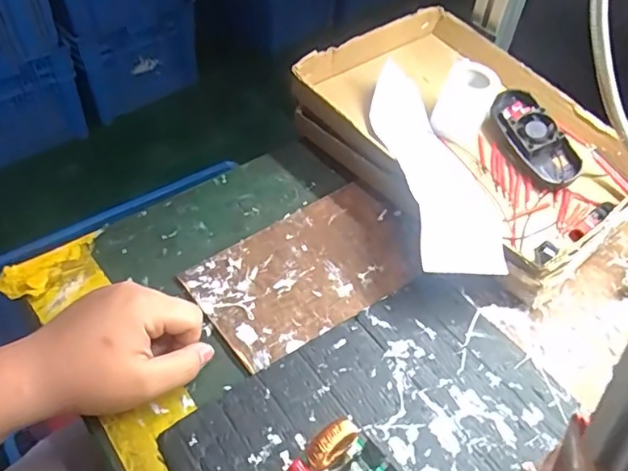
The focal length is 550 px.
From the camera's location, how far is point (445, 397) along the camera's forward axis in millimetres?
392

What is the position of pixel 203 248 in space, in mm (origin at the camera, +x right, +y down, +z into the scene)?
(-97, 12, 482)

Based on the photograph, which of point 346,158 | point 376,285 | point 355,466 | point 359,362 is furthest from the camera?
point 346,158

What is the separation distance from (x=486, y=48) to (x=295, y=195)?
27.3 centimetres

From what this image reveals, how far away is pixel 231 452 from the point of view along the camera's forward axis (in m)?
0.360

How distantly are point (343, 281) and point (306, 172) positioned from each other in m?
0.136

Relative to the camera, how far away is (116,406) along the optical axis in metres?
0.353

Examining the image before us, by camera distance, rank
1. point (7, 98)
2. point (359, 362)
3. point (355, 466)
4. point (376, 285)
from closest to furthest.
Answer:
point (355, 466) → point (359, 362) → point (376, 285) → point (7, 98)

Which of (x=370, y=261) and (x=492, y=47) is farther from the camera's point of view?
(x=492, y=47)

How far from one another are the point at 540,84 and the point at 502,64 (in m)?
0.045

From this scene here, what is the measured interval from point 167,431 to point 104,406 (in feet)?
0.151

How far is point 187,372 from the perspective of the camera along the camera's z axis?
1.188 ft

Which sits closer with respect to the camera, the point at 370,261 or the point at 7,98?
the point at 370,261

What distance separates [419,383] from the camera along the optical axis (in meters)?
0.398

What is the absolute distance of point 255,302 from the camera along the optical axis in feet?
1.445

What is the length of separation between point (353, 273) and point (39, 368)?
0.244 m

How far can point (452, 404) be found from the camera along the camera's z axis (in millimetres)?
389

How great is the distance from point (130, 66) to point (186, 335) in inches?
55.79

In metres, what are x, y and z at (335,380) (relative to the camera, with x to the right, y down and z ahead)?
(0.015, 0.104, 0.396)

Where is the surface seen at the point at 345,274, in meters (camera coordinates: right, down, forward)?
(0.026, 0.033, 0.464)

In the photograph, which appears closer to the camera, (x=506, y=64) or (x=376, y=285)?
(x=376, y=285)

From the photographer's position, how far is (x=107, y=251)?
1.554 feet

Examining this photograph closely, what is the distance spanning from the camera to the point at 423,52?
0.648m
